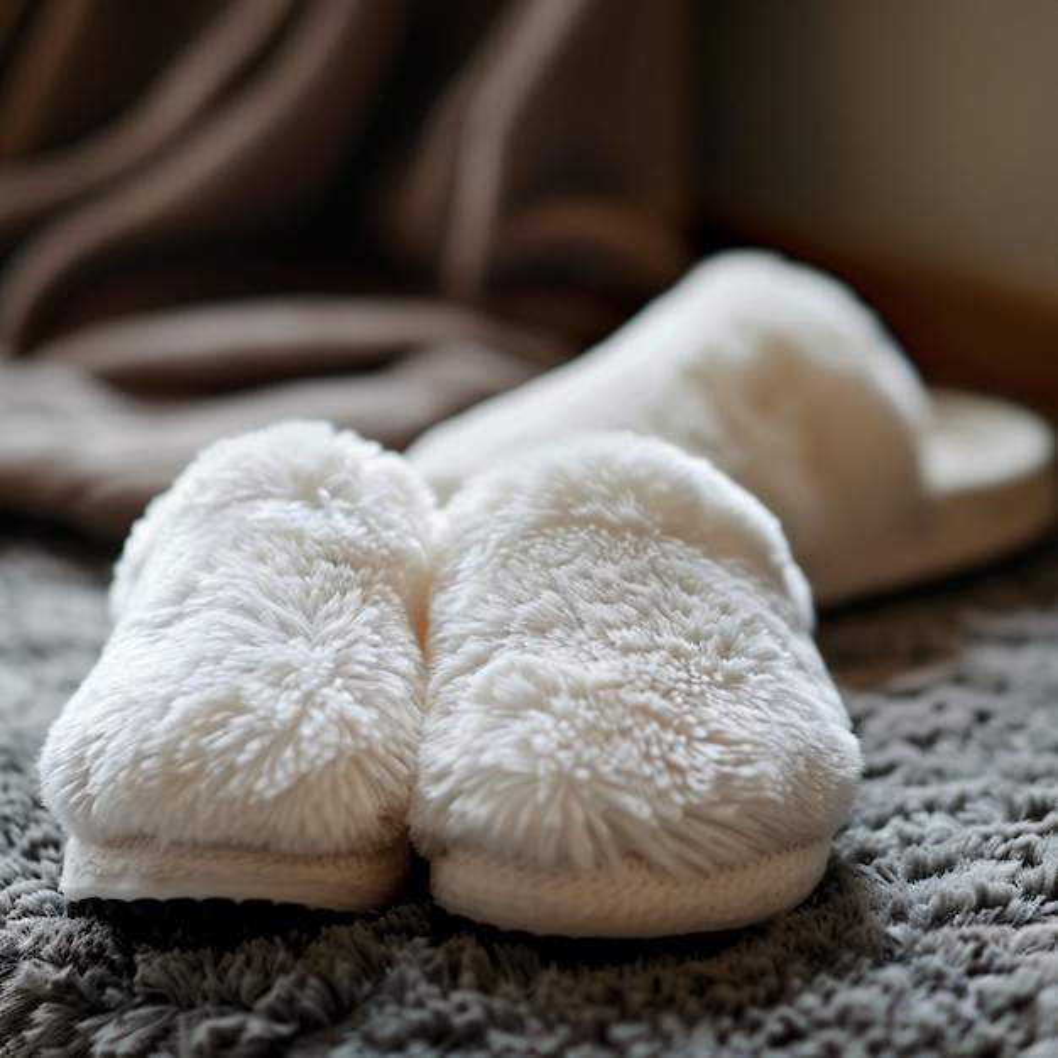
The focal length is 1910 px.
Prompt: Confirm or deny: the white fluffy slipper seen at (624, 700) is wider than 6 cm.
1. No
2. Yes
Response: 2

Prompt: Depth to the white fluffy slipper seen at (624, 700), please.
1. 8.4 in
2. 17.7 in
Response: 2

